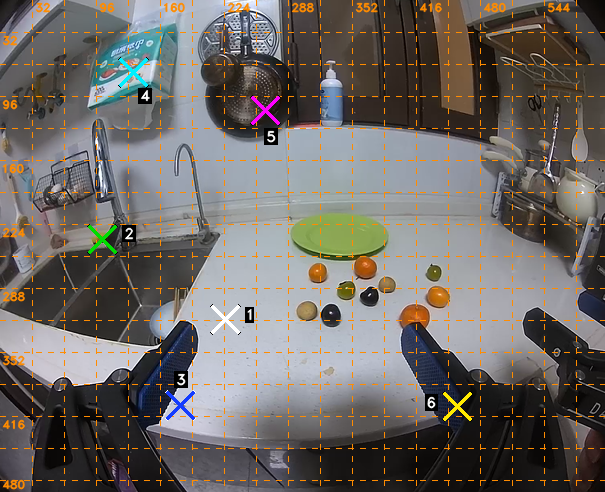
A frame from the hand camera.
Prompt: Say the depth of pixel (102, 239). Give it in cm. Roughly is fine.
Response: 63 cm.

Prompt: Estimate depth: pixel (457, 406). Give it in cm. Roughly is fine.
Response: 5 cm.

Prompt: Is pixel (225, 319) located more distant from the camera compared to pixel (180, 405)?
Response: Yep.

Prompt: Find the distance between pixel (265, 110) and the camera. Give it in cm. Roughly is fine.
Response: 52 cm.

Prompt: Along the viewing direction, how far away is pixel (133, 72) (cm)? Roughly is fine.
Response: 38 cm.

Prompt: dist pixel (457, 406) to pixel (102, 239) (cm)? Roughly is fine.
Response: 92 cm.

